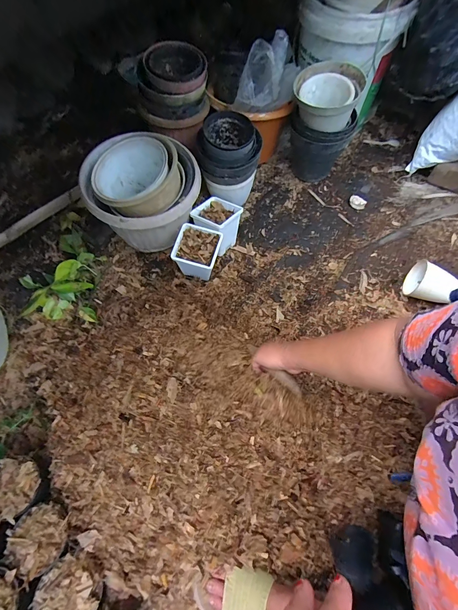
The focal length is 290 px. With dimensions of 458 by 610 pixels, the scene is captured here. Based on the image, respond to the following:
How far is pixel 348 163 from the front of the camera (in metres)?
1.011

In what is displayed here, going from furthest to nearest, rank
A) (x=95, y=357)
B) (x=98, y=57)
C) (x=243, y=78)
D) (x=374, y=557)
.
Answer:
1. (x=98, y=57)
2. (x=243, y=78)
3. (x=95, y=357)
4. (x=374, y=557)

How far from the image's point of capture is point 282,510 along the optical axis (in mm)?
529

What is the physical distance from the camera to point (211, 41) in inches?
50.36

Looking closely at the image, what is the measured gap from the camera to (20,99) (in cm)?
93.1

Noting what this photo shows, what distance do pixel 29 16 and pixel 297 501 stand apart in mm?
1484

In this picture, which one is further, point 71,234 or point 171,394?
point 71,234

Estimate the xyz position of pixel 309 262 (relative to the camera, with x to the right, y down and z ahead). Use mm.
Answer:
(236, -126, 854)

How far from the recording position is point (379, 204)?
3.058 ft

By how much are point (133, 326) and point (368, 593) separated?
2.108 ft

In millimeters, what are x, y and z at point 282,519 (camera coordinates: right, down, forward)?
(95, 381, 518)

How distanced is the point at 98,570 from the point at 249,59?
109.1 cm

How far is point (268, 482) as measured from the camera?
52.2 centimetres

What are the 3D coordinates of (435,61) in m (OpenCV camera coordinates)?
(0.522, -0.615, 0.735)

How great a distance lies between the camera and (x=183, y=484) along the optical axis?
0.478m

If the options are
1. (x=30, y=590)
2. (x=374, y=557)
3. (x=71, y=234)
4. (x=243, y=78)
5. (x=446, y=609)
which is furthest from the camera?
(x=71, y=234)

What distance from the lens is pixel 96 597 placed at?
457 mm

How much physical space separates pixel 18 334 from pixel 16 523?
397 millimetres

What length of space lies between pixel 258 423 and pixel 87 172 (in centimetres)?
67.8

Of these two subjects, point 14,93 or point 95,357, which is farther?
point 14,93

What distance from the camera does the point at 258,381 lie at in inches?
22.56

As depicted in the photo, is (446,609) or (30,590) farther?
(30,590)

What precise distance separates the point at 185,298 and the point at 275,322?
0.243m
